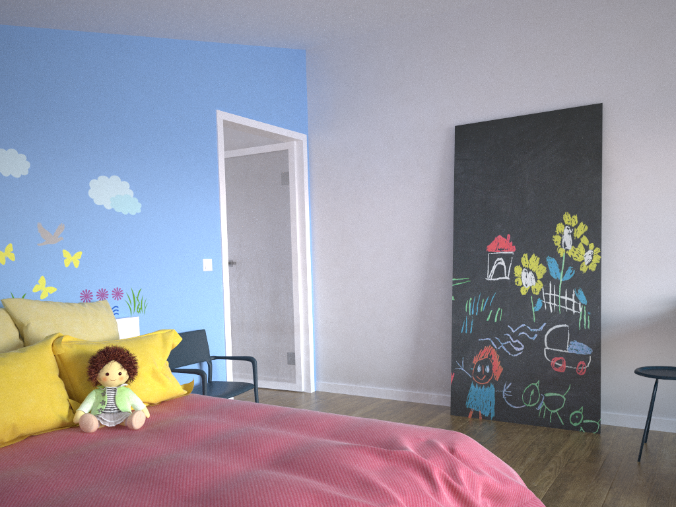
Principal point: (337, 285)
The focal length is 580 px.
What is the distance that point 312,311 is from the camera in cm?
488

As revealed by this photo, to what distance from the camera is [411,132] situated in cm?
433

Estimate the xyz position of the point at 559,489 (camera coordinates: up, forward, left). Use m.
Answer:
(-0.95, 2.71, -1.03)

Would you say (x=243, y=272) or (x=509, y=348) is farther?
(x=243, y=272)

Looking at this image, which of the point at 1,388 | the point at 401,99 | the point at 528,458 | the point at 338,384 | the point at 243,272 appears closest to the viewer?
the point at 1,388

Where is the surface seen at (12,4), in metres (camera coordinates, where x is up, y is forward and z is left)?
(1.20, 2.49, 1.39)

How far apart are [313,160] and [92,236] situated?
2.15 m

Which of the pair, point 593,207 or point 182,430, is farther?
point 593,207

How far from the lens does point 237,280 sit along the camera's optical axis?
514cm

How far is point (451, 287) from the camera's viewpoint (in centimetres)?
423

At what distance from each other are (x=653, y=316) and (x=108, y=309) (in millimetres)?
3137

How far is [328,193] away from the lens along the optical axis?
476 cm

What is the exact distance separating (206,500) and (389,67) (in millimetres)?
3672

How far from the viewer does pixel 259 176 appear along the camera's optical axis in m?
4.96

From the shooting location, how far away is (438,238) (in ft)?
14.0

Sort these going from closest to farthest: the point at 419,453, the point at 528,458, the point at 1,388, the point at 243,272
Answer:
the point at 419,453 < the point at 1,388 < the point at 528,458 < the point at 243,272

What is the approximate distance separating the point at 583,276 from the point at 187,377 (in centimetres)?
256

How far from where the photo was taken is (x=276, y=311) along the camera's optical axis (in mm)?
4955

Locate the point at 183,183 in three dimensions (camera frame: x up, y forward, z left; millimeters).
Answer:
(644, 3699, 975)

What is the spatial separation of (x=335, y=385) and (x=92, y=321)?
2.42 m

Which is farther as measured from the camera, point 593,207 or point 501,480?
point 593,207

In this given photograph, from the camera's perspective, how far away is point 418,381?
14.5 feet

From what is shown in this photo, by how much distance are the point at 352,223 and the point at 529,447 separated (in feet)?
7.15
